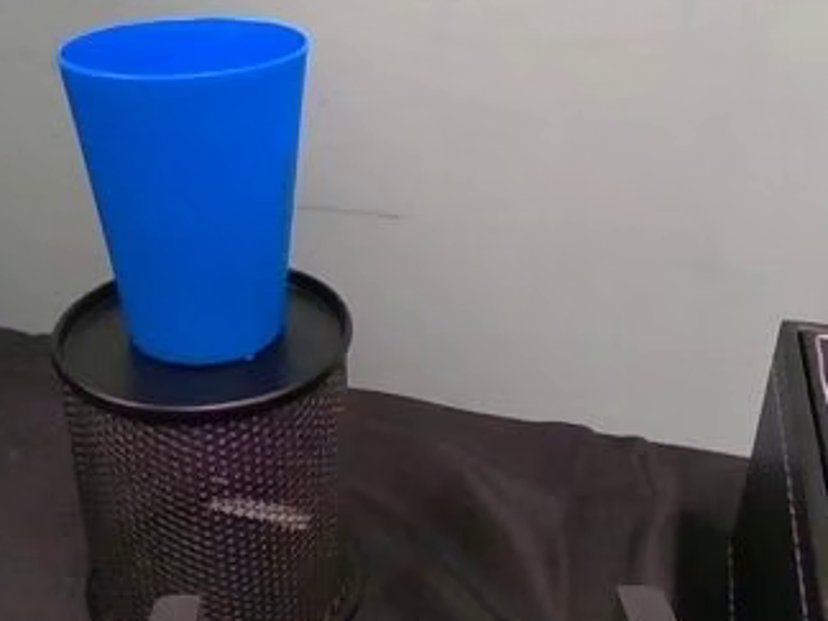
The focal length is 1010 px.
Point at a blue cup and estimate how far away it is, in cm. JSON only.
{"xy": [187, 106], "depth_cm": 22.0}
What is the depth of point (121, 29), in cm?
26.5
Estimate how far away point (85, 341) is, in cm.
27.6
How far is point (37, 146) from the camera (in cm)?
78.3
